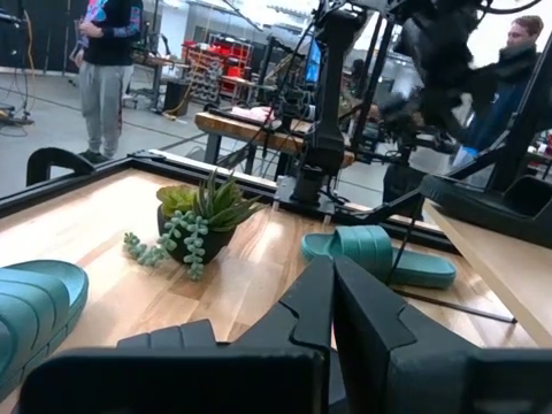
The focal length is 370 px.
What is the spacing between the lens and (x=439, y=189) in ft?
1.411

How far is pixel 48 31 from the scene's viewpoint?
4679mm

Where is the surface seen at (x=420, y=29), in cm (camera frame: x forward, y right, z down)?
(43.9, 17.5, -21.6)

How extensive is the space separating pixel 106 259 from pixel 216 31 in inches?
198.04

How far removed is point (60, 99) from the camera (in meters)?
5.450

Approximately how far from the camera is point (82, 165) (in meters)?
0.652

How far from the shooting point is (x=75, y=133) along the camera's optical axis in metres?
4.231

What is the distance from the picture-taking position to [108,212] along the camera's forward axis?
0.582 m

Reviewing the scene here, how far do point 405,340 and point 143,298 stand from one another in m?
0.389

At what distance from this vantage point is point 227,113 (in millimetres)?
2043

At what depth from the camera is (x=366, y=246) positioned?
55.0 cm

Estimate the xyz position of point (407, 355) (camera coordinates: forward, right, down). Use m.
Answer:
(0.055, 0.020, 0.023)

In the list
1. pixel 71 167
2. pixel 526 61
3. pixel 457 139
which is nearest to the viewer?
pixel 526 61

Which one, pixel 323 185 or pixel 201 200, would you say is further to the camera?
pixel 323 185

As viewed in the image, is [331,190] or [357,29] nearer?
[357,29]

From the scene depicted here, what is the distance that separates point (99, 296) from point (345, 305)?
375mm

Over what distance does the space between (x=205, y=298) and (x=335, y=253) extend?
0.733ft

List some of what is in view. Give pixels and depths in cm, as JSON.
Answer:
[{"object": "mid-table black slide", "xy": [163, 338], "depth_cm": 28.4}]
